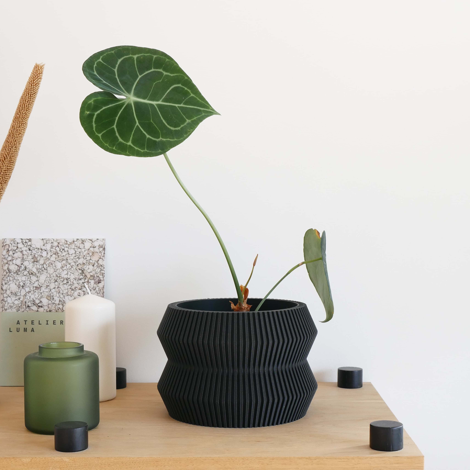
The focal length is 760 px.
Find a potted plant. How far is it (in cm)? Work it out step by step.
Pixel: (207, 333)
Edge pixels: (119, 46), (271, 424)
Size in pixels = sqrt((271 - 119)^2 + (424 - 46)^2) = 407 px
Actual size ≈ 47.6 cm
Depth = focal length * actual size / size in pixels = 760 * 47.6 / 407 = 88.9 cm
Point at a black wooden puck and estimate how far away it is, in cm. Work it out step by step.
Pixel: (71, 436)
Edge pixels: (54, 440), (87, 433)
Size in pixels = sqrt((87 - 54)^2 + (440 - 433)^2) = 34 px
Actual size ≈ 3.6 cm
Depth = focal length * actual size / size in pixels = 760 * 3.6 / 34 = 80.5 cm
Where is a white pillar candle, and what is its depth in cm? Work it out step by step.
Pixel: (96, 336)
Edge pixels: (83, 296), (113, 397)
Size in pixels = sqrt((113 - 83)^2 + (397 - 296)^2) = 105 px
Actual size ≈ 14.0 cm
Depth = focal length * actual size / size in pixels = 760 * 14.0 / 105 = 101.3 cm
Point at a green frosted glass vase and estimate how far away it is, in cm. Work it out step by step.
Pixel: (61, 386)
Edge pixels: (47, 433), (73, 343)
Size in pixels = sqrt((73 - 47)^2 + (433 - 343)^2) = 94 px
Actual size ≈ 10.7 cm
Depth = focal length * actual size / size in pixels = 760 * 10.7 / 94 = 86.5 cm
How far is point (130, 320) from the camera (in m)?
1.12
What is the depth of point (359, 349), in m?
1.12
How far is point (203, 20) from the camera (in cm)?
112.1
